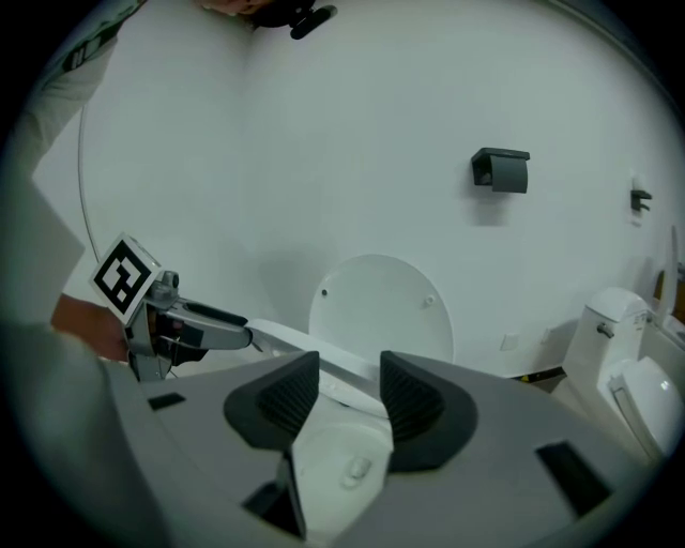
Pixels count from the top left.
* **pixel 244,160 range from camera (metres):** 0.68
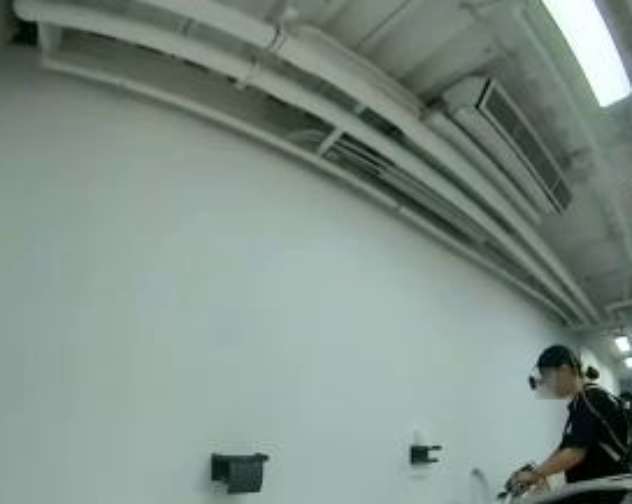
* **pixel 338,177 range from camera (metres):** 2.01
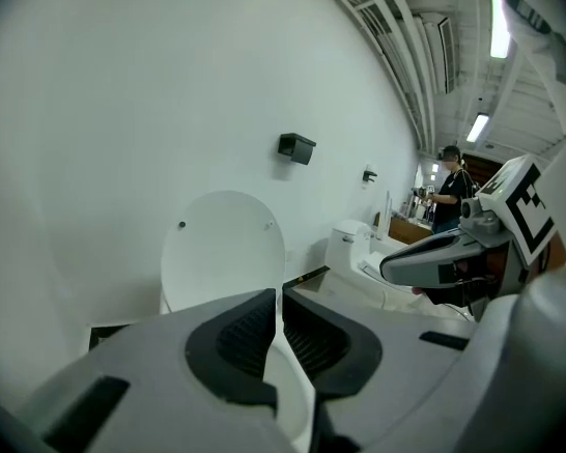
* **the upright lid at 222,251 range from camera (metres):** 0.42
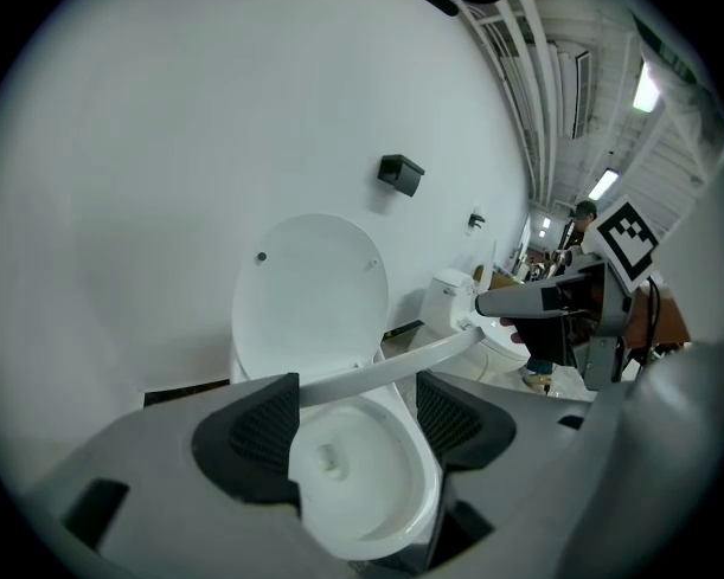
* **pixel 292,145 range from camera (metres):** 0.43
